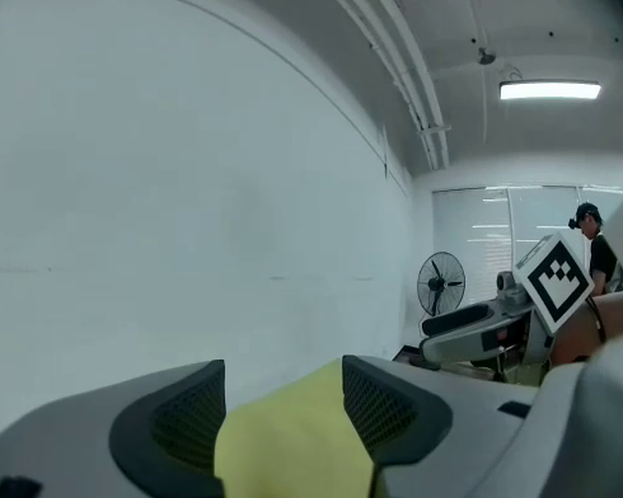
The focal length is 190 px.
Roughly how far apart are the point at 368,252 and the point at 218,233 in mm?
1038

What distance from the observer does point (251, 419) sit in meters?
0.314

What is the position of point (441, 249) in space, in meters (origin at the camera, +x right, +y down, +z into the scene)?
(1.723, -0.021, 2.367)

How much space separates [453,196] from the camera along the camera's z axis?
2364 mm

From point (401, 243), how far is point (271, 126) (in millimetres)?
1773

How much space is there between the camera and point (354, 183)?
1197 millimetres

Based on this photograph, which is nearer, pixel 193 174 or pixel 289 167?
pixel 193 174

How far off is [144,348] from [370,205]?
1.458m

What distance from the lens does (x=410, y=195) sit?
2461mm

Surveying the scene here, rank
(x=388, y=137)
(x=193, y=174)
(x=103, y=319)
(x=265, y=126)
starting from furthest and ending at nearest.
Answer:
(x=388, y=137) > (x=265, y=126) > (x=193, y=174) > (x=103, y=319)

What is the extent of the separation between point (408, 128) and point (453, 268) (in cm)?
201.9

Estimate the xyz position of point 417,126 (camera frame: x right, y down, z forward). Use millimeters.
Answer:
(1130, -1283, 1777)

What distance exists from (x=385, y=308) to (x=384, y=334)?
10.42 inches

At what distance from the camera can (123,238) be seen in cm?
31.3

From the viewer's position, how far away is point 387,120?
2035mm

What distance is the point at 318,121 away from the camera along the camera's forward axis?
94.8 centimetres

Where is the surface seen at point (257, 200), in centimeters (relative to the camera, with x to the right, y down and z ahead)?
(-17.9, -16.9, 62.6)

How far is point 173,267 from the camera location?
40.3cm

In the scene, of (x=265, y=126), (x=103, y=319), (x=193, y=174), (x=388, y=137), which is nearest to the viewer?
(x=103, y=319)

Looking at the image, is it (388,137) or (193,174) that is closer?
(193,174)

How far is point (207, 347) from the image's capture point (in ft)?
1.483

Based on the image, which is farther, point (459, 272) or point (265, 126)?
point (459, 272)

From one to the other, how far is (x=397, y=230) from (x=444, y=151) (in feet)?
4.340
